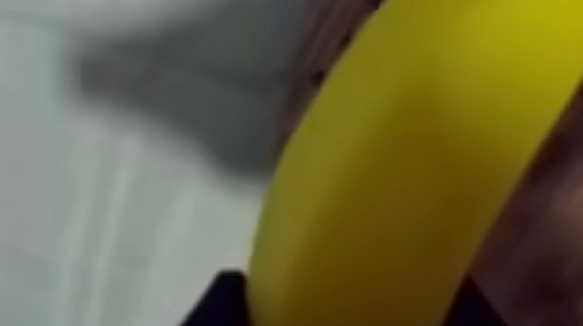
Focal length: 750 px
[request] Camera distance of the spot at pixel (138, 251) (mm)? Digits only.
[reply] 241
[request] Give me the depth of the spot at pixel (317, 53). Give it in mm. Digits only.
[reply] 189
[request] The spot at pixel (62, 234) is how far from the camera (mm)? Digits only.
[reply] 248
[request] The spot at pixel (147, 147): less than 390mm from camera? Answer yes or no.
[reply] Yes.
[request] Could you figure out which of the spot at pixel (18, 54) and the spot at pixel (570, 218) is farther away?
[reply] spot at pixel (18, 54)
